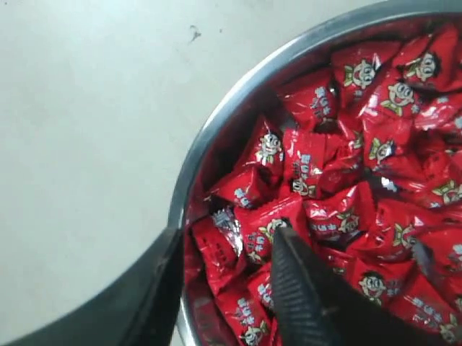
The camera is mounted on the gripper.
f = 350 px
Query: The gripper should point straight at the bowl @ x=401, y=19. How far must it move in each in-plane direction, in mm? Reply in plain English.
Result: To face the bowl head-on, the hand should translate 71 millimeters right and 73 millimeters up.
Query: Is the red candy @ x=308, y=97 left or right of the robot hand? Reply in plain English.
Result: Relative to my fingers, the red candy @ x=308, y=97 is on my right.
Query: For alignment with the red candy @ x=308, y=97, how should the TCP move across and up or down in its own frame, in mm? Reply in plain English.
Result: Aligning the claw with the red candy @ x=308, y=97 in the end effector's frame takes 39 millimeters right and 39 millimeters up.
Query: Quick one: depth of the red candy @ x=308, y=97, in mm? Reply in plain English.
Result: The red candy @ x=308, y=97 sits 172 millimeters from the camera.
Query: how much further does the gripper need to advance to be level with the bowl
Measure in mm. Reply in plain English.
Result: The approach-axis offset between the TCP and the bowl is 54 millimeters.
